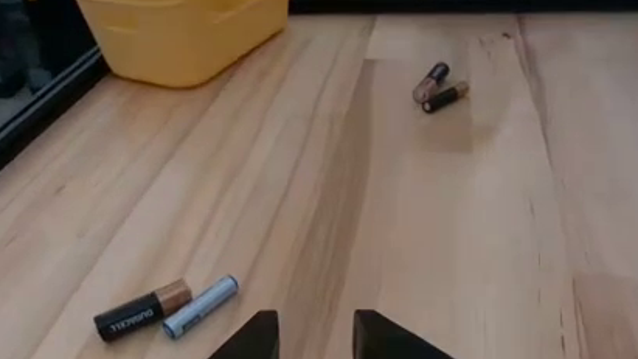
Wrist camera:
Question: If x were measured rightward from the left edge, which of the small battery near (222,289) and the image centre would have the higher x, the object or the centre?
Answer: the centre

Question: If the fat black-and-copper cylindrical battery near (157,303) is the target, which direction of camera turn would worsen the aim, left or right?
Answer: right

Question: Does dragging the fat black-and-copper cylindrical battery near (157,303) leftward take it away from the middle of the image?
Answer: yes

